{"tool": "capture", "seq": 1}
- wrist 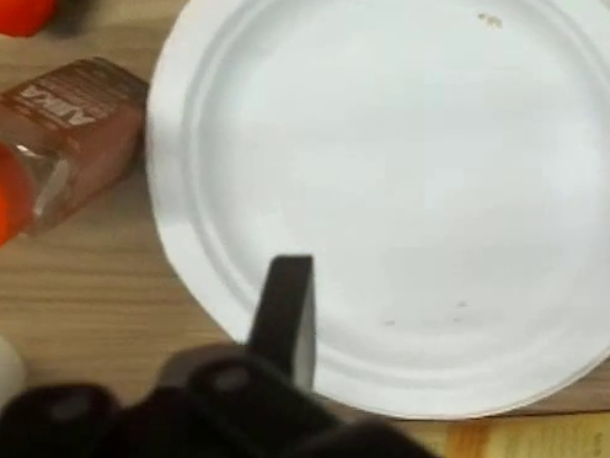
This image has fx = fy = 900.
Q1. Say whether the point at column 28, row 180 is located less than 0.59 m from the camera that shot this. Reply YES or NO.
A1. YES

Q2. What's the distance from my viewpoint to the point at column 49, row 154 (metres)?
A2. 0.335

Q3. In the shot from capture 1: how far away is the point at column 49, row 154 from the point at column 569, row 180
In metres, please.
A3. 0.198

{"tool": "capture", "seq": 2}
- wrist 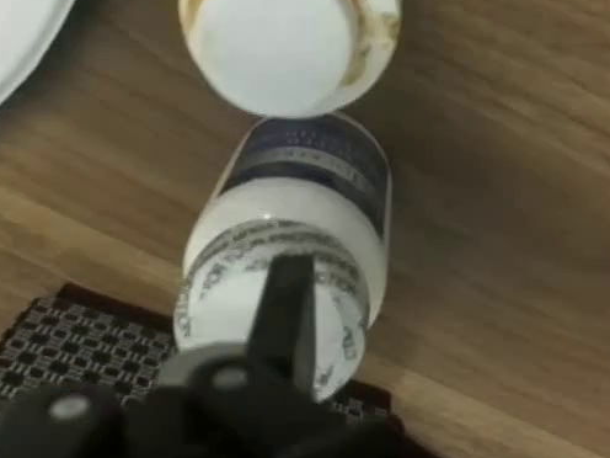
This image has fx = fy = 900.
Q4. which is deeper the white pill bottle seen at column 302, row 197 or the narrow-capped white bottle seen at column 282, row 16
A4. white pill bottle

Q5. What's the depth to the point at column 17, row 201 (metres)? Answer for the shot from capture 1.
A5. 0.322

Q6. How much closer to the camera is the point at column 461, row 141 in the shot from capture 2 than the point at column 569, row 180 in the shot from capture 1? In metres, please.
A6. 0.099

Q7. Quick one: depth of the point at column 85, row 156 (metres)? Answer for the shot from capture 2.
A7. 0.269

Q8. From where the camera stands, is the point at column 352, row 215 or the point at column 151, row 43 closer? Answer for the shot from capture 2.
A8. point at column 352, row 215

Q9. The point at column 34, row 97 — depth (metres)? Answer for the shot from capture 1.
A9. 0.353

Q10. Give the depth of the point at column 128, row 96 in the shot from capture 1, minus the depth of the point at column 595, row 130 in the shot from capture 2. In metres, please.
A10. 0.135

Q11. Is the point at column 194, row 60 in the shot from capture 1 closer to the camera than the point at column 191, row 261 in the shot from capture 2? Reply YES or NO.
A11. NO

